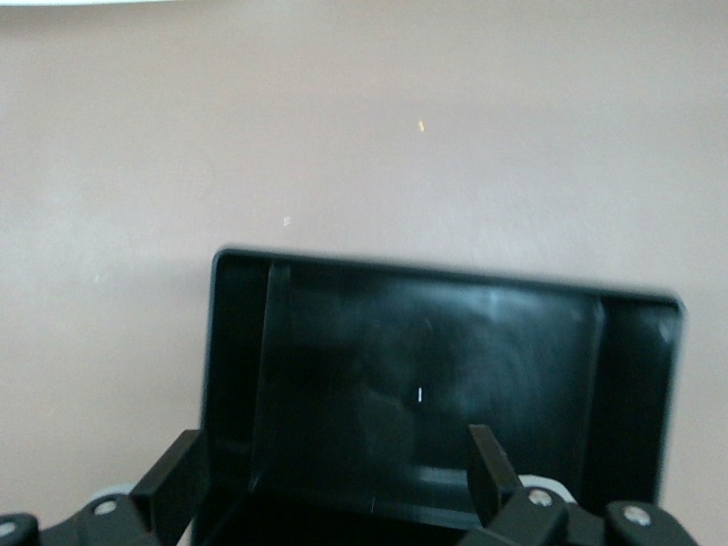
Query: What's the 3D distance point (x=327, y=498) to point (x=536, y=83) in cm?
Result: 41.8
Query: What's the distance to point (x=155, y=238) from the camera position in cm?
Result: 42.3
Query: What's the camera's distance to point (x=327, y=498) in cm?
Result: 40.3
Query: depth of point (x=311, y=337)
Answer in cm.
Result: 40.5
Query: Checking: how far is point (x=200, y=18) from my camera right now in cm?
Result: 40.9
Query: How far is point (x=536, y=83) from where the picture was taken in cm?
Result: 38.4
